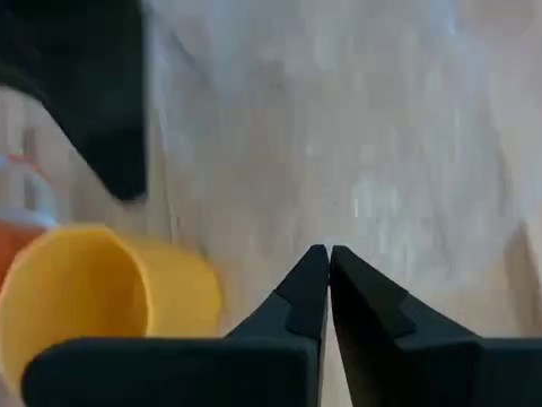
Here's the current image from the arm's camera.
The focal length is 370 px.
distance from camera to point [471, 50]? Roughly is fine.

Approximately 22 cm.

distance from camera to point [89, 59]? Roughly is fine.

Approximately 13 cm.

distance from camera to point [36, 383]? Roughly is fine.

Approximately 4 cm.

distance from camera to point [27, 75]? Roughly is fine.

Approximately 12 cm.

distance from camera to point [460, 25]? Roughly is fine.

Approximately 22 cm.

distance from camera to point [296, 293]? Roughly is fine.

Approximately 7 cm.

